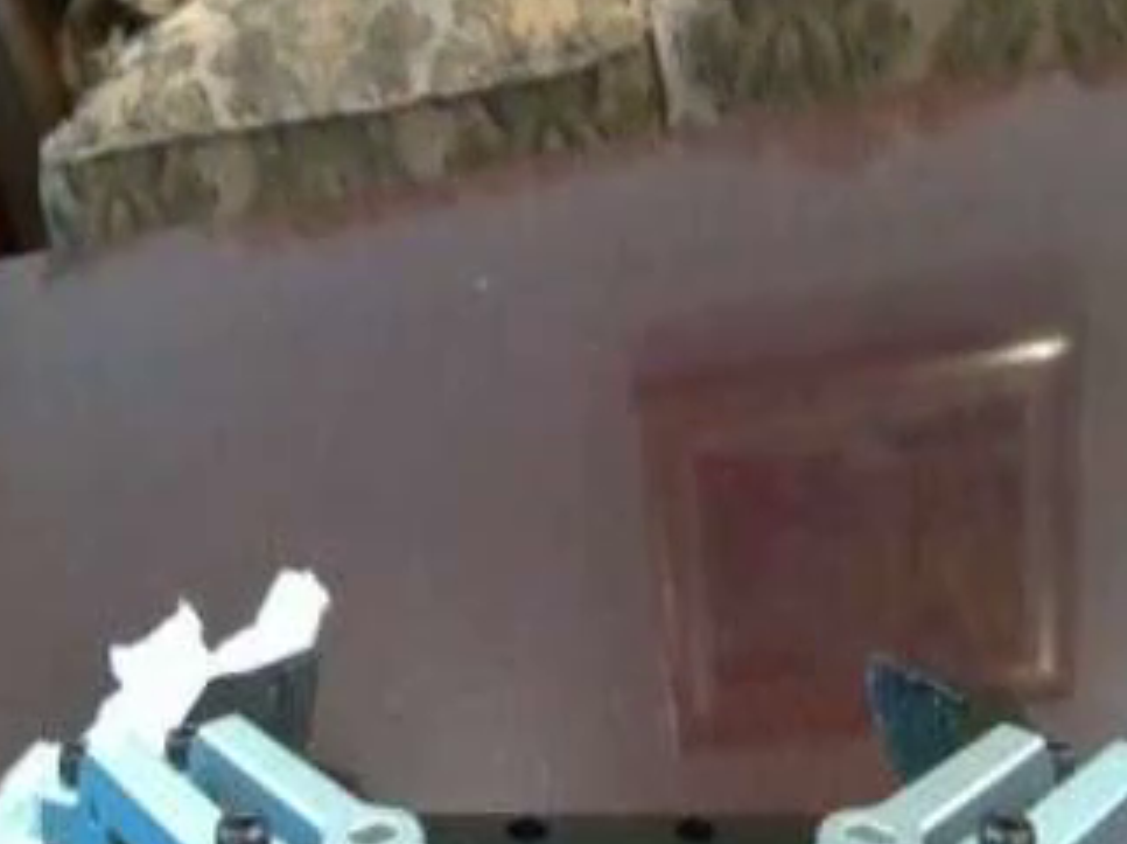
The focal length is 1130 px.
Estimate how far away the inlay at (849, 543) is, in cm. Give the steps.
Real span ≈ 10.8 cm
Opposite edges: (659, 562), (1070, 522)
Apparent span = sqrt((1070 - 659)^2 + (562 - 522)^2) = 413 px
Depth = focal length * real span / apparent span = 1130 * 10.8 / 413 = 29.5 cm
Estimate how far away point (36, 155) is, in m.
0.981
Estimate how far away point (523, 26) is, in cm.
89.1
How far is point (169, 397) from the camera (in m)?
0.434
